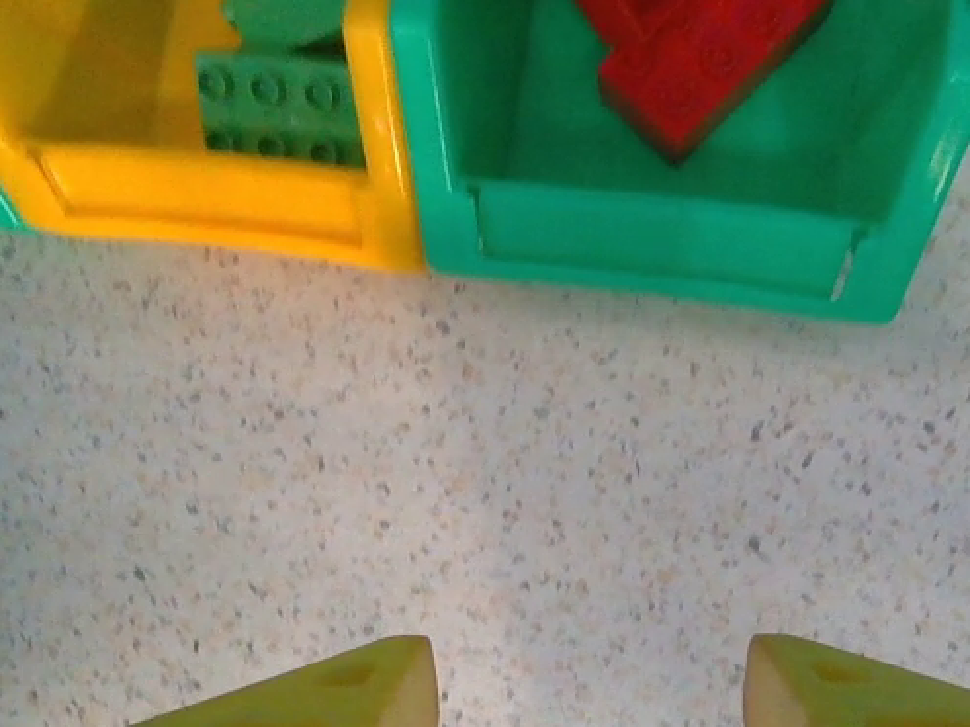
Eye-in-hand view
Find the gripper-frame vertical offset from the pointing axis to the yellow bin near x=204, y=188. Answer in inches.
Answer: Shift 1.2 in up.
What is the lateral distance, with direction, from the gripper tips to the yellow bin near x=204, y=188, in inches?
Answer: I'd say 4.0 in left.
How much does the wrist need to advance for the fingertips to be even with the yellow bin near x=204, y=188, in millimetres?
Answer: I'd say 136 mm.
